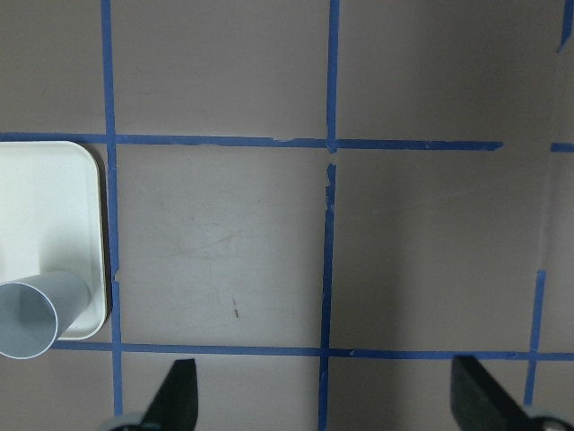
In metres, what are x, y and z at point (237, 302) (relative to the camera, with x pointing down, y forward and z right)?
(0.097, 0.477, -0.060)

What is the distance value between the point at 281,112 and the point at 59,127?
0.242 meters

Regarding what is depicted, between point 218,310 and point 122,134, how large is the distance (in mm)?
223

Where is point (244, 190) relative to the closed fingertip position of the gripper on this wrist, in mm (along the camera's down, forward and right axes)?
(-87, 300, -62)

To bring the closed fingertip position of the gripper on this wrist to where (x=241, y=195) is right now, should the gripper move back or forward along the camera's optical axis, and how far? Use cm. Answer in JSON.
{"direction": "forward", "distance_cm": 30.1}

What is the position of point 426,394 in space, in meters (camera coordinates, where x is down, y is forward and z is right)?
(0.209, 0.490, 0.162)

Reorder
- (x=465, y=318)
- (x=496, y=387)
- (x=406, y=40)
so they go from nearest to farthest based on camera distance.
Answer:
(x=496, y=387), (x=406, y=40), (x=465, y=318)

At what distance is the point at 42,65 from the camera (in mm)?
444

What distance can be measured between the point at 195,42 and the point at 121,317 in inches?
12.50

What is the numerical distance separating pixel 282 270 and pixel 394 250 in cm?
12.8

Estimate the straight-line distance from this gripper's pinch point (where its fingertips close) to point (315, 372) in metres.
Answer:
0.351

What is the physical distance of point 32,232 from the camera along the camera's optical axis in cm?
46.6

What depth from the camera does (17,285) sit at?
0.428 metres

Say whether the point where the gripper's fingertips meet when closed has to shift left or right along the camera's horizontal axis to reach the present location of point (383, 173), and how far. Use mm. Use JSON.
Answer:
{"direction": "right", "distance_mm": 91}

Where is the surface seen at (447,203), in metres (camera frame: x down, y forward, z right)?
(-0.015, 0.460, 0.174)

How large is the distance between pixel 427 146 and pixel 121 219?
347mm

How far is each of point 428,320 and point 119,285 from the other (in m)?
0.356

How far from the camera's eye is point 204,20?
1.434 feet

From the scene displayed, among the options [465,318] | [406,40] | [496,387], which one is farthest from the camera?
[465,318]

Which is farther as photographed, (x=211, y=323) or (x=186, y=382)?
(x=211, y=323)

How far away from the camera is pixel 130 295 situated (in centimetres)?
47.7

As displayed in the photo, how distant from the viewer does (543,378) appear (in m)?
0.486

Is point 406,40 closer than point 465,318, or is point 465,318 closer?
point 406,40

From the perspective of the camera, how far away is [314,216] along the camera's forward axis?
1.520ft

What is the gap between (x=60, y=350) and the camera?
487 millimetres

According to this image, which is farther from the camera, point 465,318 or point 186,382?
point 465,318

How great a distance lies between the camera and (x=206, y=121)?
1.479ft
